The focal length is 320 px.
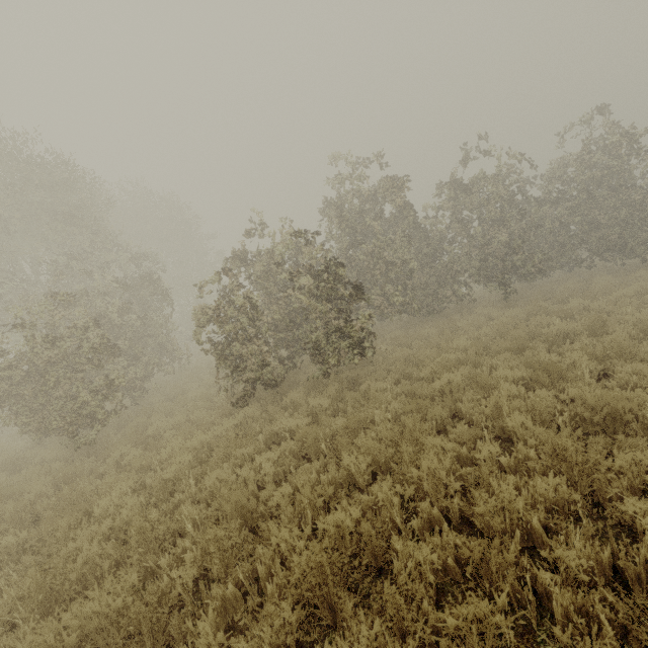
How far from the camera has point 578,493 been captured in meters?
3.78

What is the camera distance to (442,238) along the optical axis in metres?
15.1

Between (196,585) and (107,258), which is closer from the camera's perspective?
(196,585)

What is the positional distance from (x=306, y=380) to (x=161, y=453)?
13.6ft

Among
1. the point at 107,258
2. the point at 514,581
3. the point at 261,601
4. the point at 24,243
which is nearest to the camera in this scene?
the point at 514,581

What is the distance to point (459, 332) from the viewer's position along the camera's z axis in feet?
37.6

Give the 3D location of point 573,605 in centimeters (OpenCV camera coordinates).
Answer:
(203, 229, 263)

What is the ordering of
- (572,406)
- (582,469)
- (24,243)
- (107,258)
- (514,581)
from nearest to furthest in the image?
(514,581)
(582,469)
(572,406)
(107,258)
(24,243)

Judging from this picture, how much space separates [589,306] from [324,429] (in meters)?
9.83

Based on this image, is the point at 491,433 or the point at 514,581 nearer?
the point at 514,581

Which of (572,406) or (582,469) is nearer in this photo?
(582,469)

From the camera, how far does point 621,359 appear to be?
632 cm

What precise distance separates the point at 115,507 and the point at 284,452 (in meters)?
3.07

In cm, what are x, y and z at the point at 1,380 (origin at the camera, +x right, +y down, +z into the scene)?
(-883, 154, 887)

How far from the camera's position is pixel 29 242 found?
1332cm

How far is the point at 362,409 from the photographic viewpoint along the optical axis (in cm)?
734

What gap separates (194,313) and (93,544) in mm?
5588

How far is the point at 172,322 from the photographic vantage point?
16.0 m

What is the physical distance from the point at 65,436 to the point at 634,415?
14.1 metres

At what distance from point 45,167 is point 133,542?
16.2 metres

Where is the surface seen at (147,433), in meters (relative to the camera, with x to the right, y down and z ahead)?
(-4.75, 2.95, 8.70)

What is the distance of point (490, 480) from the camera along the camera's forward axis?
3.78m

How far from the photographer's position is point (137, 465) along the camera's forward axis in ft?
22.4
